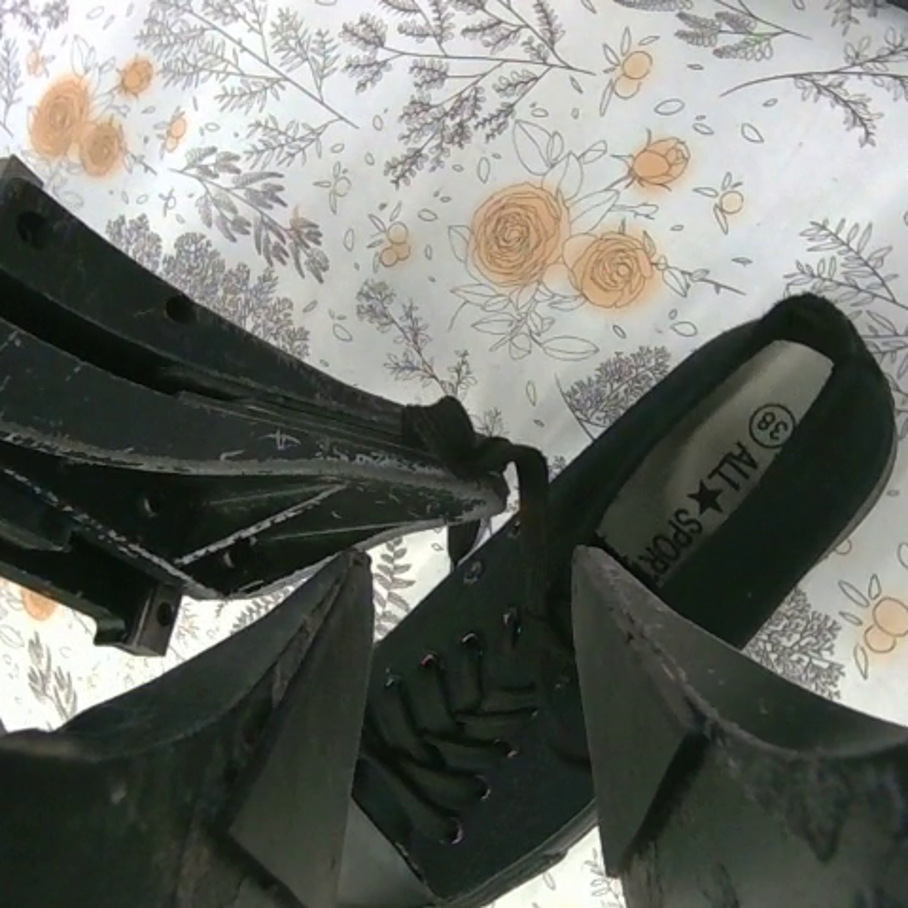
Relative to my fingers, the shoe located at x=731, y=473 is on my right.
